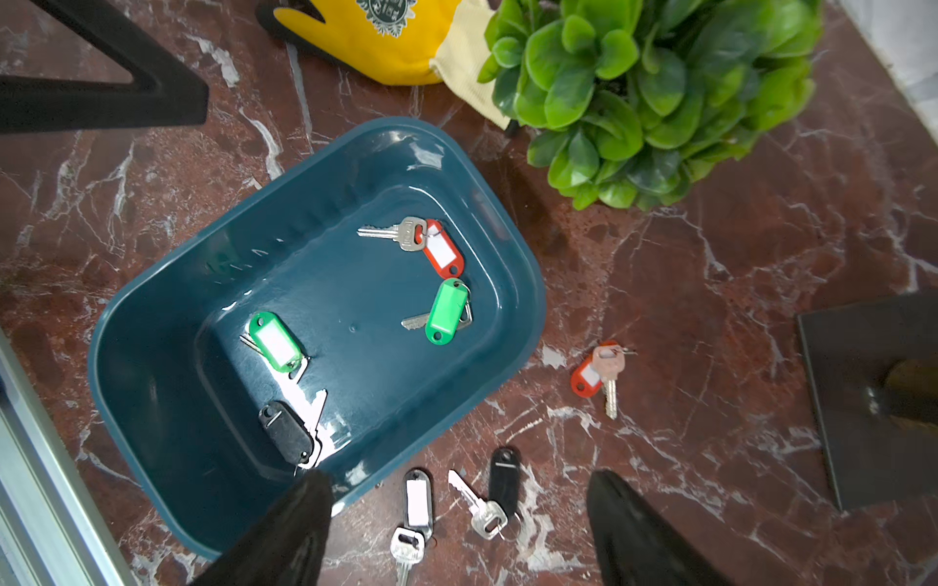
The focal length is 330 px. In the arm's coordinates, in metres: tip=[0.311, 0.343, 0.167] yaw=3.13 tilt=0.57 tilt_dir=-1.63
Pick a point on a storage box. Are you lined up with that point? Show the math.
Storage box: at (167, 355)
Going straight down, the gripper lands at: (455, 410)
Offset right in the image ≈ -0.196 m
Offset up in the image ≈ 0.025 m
Image right, in the arm's axes = (cos(yaw), sin(yaw)) = (cos(3.13), sin(3.13)) = (-1.000, 0.012)
Image up, in the arm's axes = (-sin(yaw), cos(yaw)) = (-0.012, -1.000)
Move = offset right × image right + offset up × image up = -0.196 × (-1.000, 0.012) + 0.025 × (-0.012, -1.000) = (0.196, -0.027) m
New position = tip + move = (0.311, 0.343) + (0.196, -0.027) = (0.507, 0.316) m
Distance to move = √(0.196² + (-0.027)²) = 0.198 m
Lined up (within 0.02 m)? 0.198 ≥ 0.02, so no
